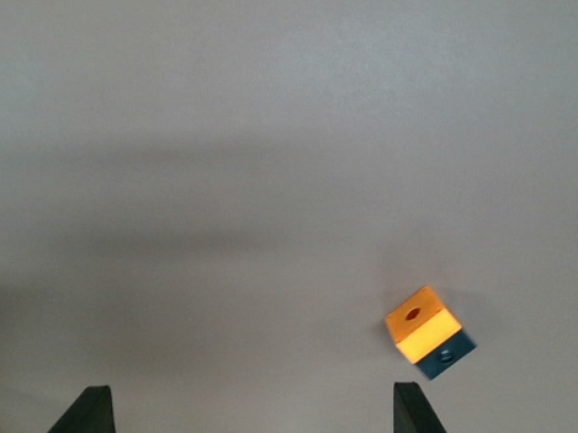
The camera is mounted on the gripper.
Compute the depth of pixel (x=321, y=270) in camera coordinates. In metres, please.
About 0.612 metres.

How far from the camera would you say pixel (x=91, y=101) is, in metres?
About 0.561 metres.

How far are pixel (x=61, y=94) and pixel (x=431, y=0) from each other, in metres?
About 0.442 metres.

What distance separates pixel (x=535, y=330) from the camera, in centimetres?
About 63.3 centimetres.

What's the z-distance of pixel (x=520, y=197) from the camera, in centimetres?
About 58.9 centimetres.

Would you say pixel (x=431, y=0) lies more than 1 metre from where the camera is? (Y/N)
N.

